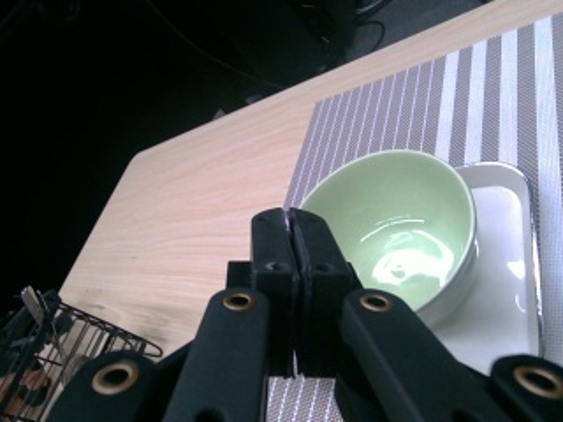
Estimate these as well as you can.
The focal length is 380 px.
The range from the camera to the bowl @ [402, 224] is 28.5 centimetres.
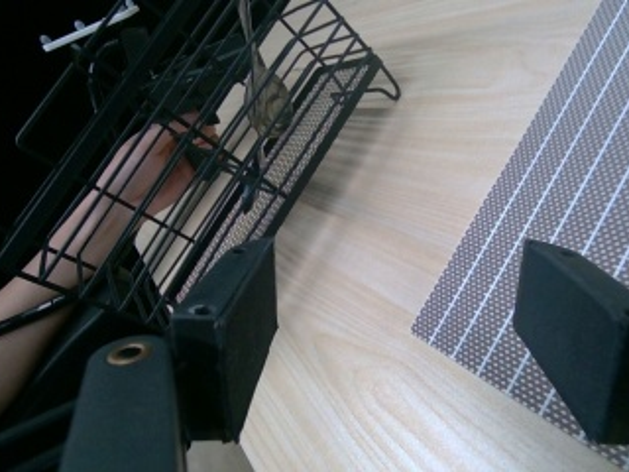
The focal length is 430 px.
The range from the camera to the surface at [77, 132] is 104.0 centimetres.
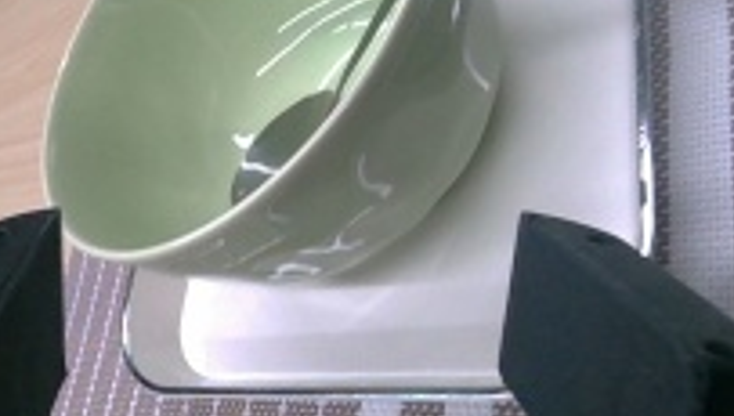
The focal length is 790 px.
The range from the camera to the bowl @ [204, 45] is 22.8 centimetres.
